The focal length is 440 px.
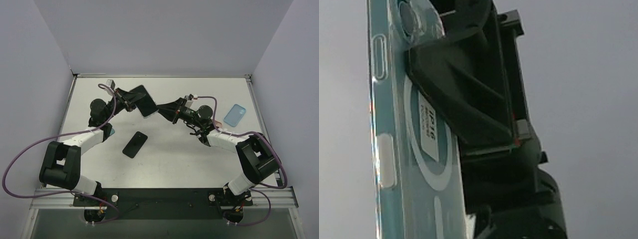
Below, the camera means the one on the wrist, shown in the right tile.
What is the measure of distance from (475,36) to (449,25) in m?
0.019

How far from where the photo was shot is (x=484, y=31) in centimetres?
23.3

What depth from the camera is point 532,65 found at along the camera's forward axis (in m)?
0.694

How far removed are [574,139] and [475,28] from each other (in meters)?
0.536

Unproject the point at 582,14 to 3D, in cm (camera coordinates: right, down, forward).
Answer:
(15.2, -15.6, 66.7)

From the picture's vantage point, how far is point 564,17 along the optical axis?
0.670 meters

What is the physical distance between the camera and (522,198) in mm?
336

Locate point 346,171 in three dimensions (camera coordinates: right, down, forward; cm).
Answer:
(-23.1, 9.3, 75.6)

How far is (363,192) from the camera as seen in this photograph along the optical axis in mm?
765

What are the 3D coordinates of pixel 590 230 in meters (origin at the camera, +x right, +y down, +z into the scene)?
(0.178, 0.178, 0.779)

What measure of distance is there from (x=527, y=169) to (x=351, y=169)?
1.640ft

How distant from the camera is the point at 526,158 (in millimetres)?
323

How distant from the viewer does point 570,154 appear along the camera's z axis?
0.737 m

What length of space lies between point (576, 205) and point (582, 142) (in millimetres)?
108

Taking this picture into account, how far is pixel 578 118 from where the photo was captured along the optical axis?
72.1 cm

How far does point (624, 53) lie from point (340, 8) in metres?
0.441

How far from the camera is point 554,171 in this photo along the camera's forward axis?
0.747 m

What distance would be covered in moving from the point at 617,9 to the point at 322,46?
45.9 cm
